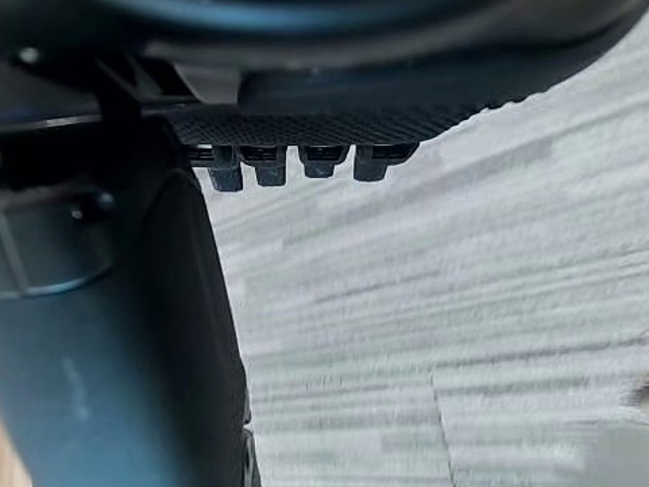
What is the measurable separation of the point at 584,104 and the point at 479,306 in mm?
287

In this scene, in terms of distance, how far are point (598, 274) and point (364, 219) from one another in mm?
315

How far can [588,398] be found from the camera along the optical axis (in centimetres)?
46.8

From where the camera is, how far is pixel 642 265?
0.48 m

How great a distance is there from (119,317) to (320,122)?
45mm

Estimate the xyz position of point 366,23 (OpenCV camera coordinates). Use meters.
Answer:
(0.005, -0.026, 0.050)

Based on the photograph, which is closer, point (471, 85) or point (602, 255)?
point (471, 85)

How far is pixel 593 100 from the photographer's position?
1.777 feet

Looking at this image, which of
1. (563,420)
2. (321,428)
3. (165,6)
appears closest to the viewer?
(165,6)

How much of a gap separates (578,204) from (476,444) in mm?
323

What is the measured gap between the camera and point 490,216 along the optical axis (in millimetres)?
567

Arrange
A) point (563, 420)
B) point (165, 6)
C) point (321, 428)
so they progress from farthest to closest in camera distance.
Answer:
point (321, 428)
point (563, 420)
point (165, 6)

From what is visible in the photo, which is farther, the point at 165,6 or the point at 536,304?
the point at 536,304

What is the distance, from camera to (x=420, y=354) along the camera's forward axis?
570mm

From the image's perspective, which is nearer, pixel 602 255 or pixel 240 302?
pixel 602 255

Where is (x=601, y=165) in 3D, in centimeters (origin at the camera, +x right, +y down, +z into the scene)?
(33.4, -9.4, 52.0)

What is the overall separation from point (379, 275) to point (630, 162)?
0.33 m

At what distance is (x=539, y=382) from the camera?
495 mm

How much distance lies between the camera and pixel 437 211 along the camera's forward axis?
605 millimetres

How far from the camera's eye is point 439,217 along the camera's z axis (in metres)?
0.60

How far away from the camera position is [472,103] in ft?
0.23

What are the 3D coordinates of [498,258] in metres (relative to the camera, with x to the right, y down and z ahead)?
(0.228, 0.020, 0.550)

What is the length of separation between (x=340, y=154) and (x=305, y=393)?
0.58 m
